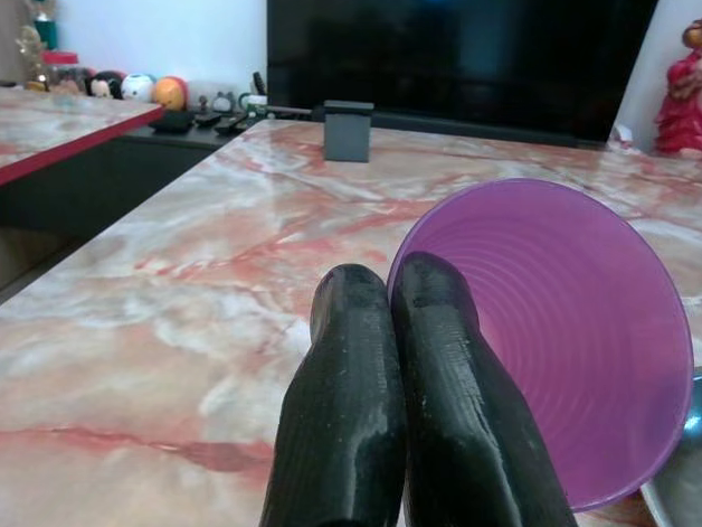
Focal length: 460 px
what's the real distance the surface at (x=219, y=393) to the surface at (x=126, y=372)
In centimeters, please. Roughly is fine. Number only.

6

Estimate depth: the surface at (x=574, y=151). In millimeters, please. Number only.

832

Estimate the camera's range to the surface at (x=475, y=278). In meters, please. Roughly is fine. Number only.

0.15

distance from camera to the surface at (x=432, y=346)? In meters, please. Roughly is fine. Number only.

0.07

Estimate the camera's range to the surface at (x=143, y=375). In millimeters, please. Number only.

263

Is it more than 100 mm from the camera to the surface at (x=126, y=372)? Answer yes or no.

yes

